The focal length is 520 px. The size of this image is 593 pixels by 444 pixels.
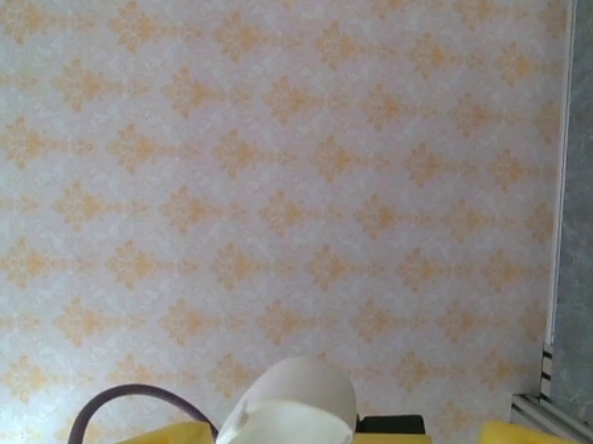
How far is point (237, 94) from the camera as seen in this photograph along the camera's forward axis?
663mm

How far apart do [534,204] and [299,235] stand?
13.19 inches

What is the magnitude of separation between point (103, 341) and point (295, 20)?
46.9 centimetres

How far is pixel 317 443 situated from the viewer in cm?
10.7

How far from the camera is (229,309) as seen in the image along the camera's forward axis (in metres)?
0.672

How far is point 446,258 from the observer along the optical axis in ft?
2.291

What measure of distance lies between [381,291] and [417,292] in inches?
2.01

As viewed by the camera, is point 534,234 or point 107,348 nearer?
point 107,348

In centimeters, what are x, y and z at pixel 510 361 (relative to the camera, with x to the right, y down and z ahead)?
(30.9, 20.2, 71.3)

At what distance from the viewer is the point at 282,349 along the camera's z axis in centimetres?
68.0

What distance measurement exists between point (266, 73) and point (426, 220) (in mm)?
283

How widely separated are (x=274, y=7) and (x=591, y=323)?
0.536 meters

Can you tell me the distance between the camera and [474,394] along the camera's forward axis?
710 mm

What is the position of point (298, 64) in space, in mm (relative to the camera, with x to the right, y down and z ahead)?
(4, -200, 669)

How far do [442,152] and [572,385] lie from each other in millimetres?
337

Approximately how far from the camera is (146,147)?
65.5 centimetres

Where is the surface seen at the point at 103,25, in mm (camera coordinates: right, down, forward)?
(-226, -232, 646)

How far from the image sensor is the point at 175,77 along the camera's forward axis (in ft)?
2.152

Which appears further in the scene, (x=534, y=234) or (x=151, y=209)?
(x=534, y=234)

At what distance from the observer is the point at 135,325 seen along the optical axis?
66.2cm
